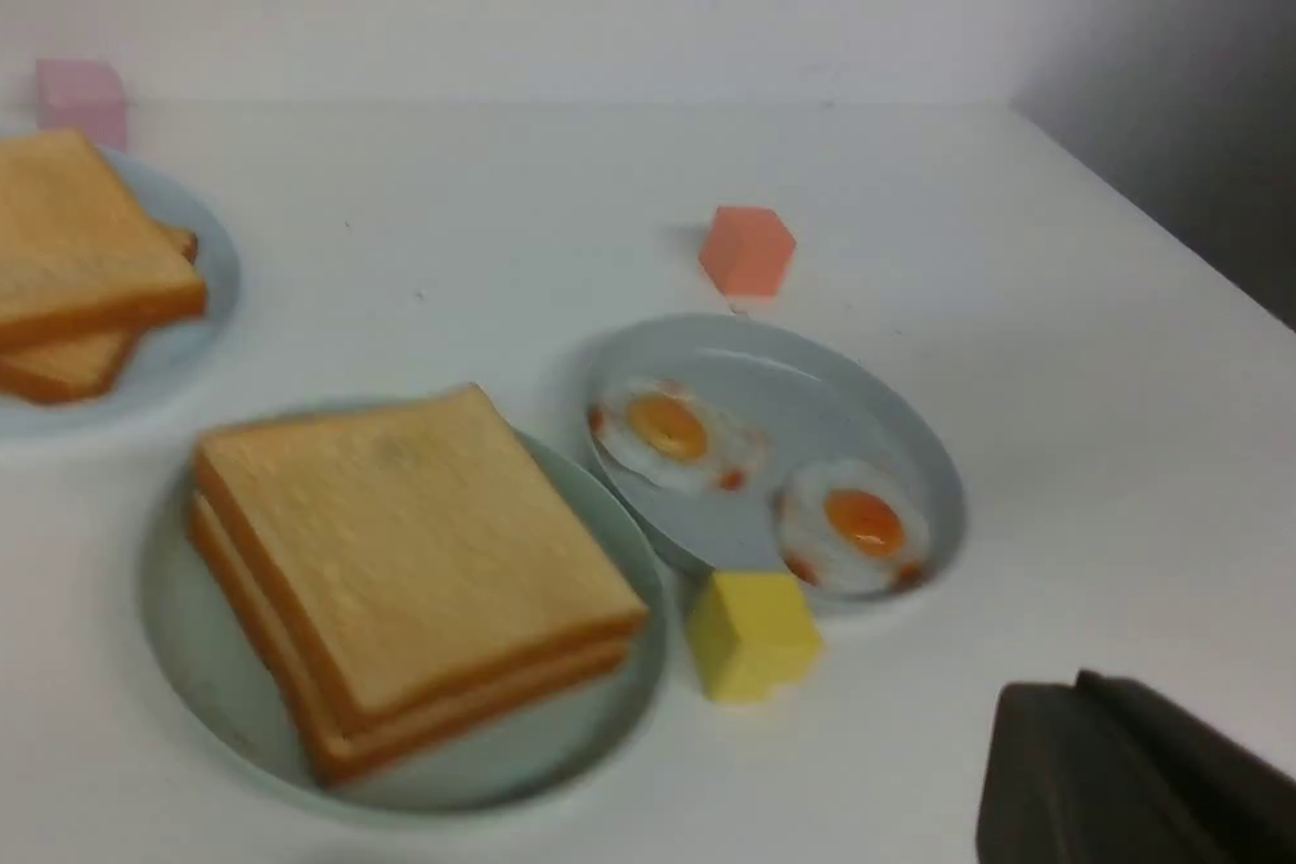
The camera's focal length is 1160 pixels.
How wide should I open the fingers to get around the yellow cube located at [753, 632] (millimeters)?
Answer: 47
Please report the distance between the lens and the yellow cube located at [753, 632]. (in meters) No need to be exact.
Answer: 0.42
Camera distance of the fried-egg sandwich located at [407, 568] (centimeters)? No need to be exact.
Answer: 38
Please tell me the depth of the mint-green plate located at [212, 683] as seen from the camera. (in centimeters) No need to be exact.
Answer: 37
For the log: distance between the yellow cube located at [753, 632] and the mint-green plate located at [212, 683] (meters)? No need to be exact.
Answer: 0.18
